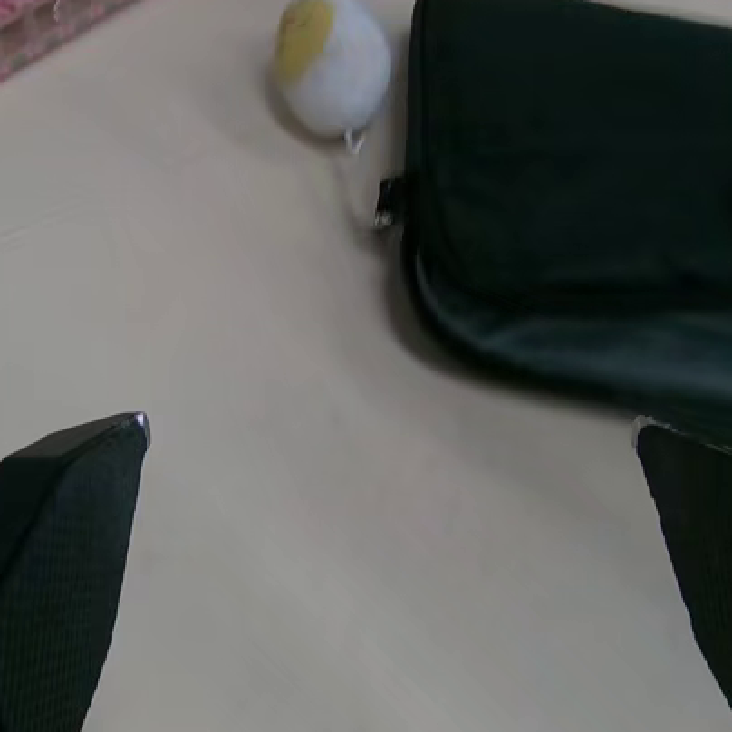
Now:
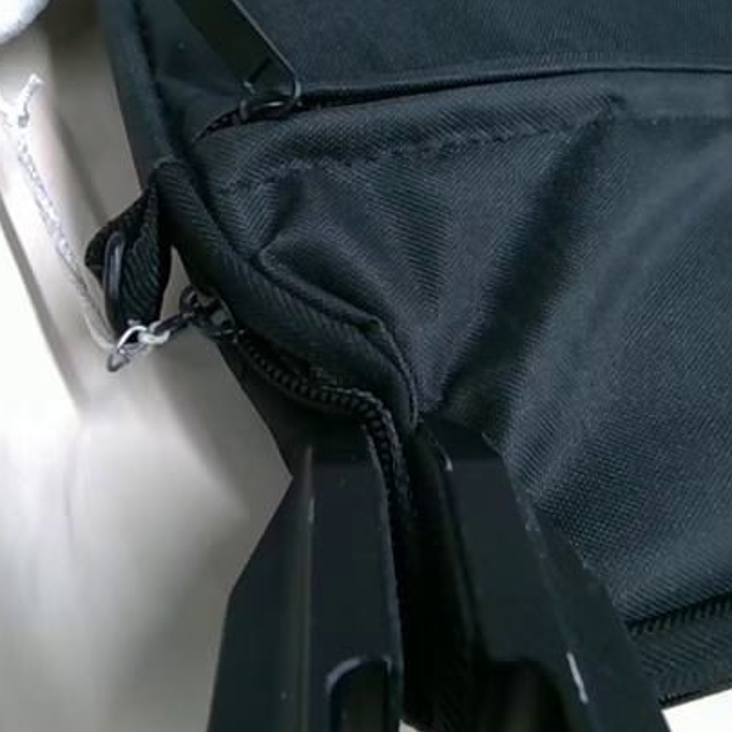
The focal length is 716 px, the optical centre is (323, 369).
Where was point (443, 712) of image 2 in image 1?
on the gripper
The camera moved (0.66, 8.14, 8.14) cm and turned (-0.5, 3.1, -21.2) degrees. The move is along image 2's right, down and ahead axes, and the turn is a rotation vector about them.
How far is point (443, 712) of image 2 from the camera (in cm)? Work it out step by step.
Same point in image 1: it moves with the camera, so can't triangulate
Estimated depth ≈ 6.9 cm
